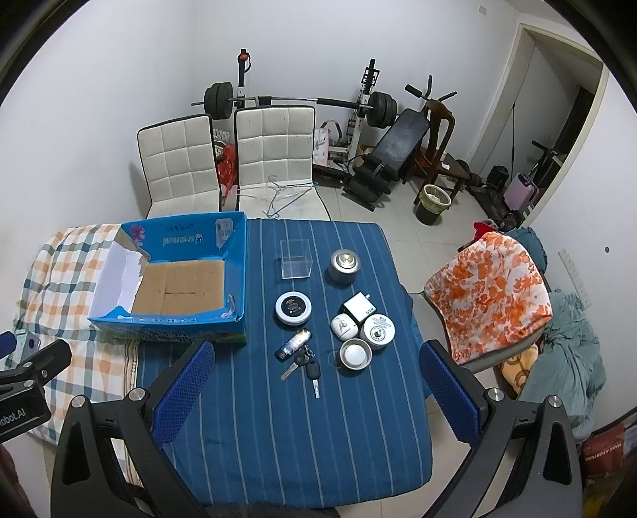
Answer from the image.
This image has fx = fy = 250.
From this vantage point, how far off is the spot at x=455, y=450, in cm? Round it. Around 89cm.
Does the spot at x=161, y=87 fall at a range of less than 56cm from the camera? No.
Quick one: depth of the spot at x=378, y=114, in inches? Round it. Roughly 63in.
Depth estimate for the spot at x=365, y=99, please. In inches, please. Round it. Maybe 63in.
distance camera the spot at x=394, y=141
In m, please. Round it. Depth: 1.68m.
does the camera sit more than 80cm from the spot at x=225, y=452 No.
